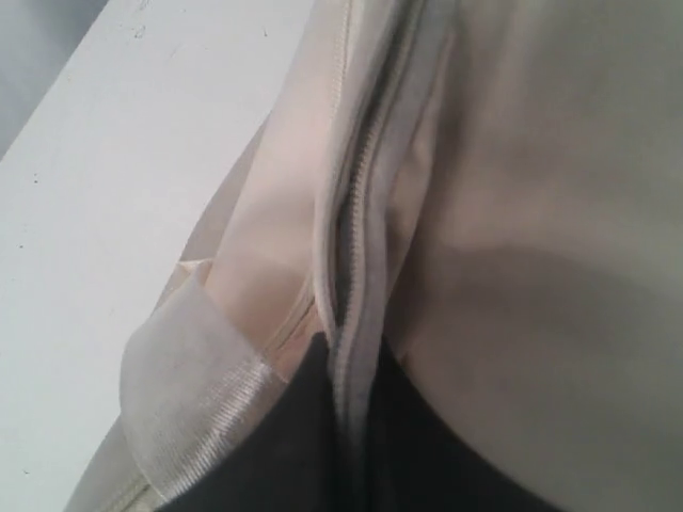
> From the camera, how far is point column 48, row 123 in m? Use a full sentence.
The range from the camera to point column 48, row 123 is 0.355 m.
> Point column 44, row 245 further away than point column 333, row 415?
yes
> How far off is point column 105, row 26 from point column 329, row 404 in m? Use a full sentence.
The segment joining point column 329, row 404 and point column 105, row 26 has a length of 0.363 m.
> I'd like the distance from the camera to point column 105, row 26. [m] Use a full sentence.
Measured from the camera, point column 105, row 26 is 0.364 m away.
